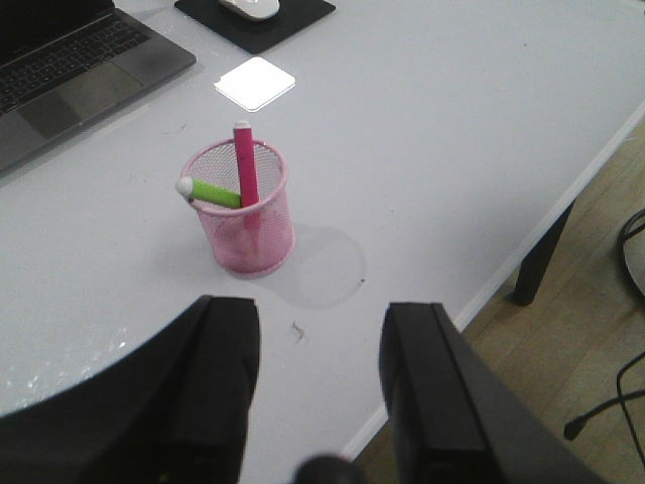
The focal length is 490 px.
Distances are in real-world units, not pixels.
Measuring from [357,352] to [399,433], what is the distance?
12.91 inches

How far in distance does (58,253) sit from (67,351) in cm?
11.0

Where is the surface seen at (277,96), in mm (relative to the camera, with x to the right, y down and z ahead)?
(-57, -155, 621)

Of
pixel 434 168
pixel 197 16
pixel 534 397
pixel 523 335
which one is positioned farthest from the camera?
pixel 523 335

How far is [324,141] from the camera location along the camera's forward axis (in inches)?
22.31

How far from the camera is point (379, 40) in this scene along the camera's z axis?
68.0cm

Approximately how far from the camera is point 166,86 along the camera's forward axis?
647 mm

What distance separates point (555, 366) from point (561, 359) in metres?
0.02

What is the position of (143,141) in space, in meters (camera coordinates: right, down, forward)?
(-0.211, -0.091, 0.583)

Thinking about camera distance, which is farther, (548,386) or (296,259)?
(548,386)

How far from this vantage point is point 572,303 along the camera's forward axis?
122.1 centimetres

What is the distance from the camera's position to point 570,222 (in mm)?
1368

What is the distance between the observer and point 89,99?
621 mm

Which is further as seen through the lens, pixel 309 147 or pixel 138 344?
pixel 309 147

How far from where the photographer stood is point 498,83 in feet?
2.00

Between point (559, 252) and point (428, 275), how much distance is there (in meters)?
1.01

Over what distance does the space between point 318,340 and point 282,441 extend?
8.3 cm

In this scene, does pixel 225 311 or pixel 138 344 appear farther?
pixel 138 344

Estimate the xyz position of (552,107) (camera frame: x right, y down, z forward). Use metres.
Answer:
(0.266, -0.130, 0.577)

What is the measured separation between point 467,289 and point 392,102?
0.26m

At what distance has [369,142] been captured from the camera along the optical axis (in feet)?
1.84

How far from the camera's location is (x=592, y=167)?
0.52m

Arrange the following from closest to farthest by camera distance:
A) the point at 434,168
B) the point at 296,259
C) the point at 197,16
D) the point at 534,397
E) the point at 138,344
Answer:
the point at 138,344, the point at 296,259, the point at 434,168, the point at 197,16, the point at 534,397
